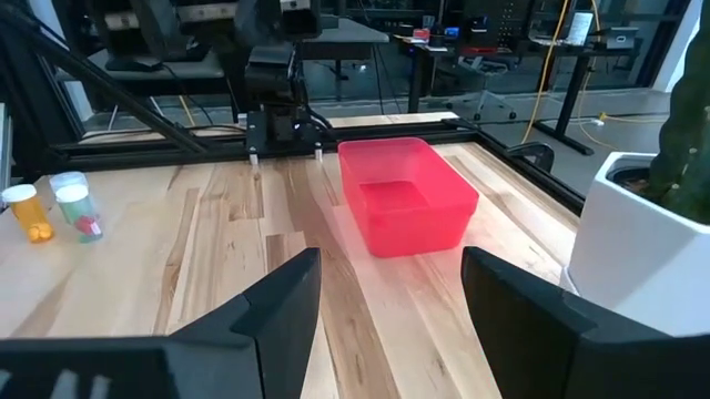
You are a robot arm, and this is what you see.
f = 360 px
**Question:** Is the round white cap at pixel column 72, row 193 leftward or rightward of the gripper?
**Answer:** left

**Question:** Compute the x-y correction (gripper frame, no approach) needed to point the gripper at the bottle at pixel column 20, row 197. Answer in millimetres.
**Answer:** left: 366, down: 72

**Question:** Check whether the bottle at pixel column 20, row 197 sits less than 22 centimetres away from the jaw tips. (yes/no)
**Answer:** No

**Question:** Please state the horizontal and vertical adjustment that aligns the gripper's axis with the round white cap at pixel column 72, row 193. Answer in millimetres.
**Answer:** left: 317, down: 69

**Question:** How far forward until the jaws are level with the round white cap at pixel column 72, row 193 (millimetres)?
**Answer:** 259

